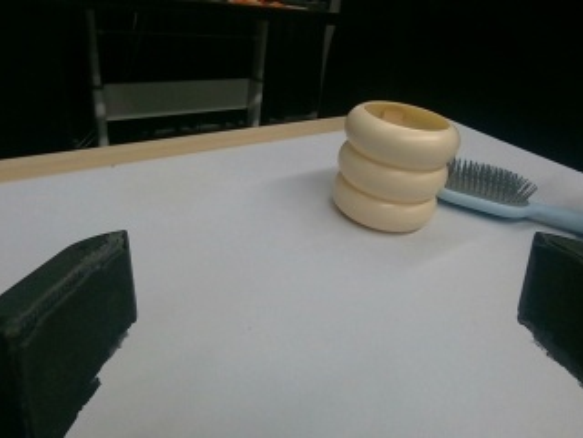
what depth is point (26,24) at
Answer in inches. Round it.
Roughly 44 inches.
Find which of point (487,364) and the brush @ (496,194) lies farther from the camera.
The brush @ (496,194).
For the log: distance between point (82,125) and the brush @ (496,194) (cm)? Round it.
Roughly 160 centimeters.
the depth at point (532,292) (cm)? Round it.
Roughly 9 centimeters.
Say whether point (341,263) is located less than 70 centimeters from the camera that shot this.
Yes.
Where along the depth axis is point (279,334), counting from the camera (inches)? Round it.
Roughly 10 inches.
